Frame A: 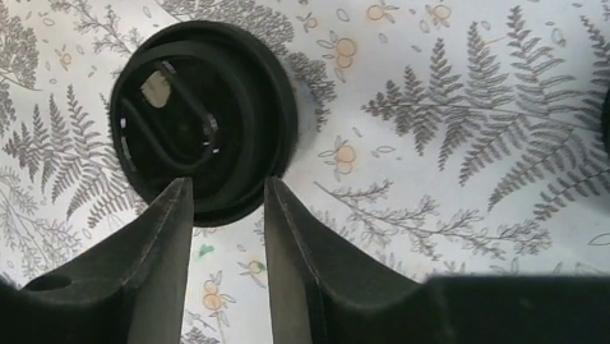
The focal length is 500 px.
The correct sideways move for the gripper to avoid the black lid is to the right.
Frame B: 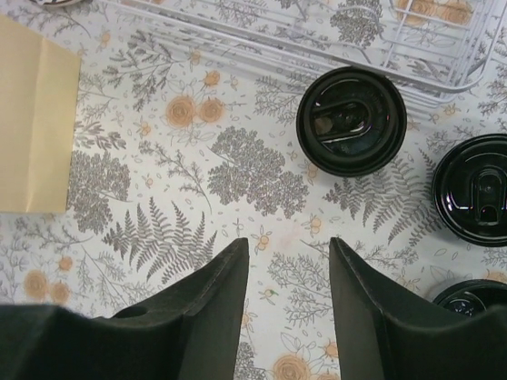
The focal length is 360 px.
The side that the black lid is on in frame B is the right.
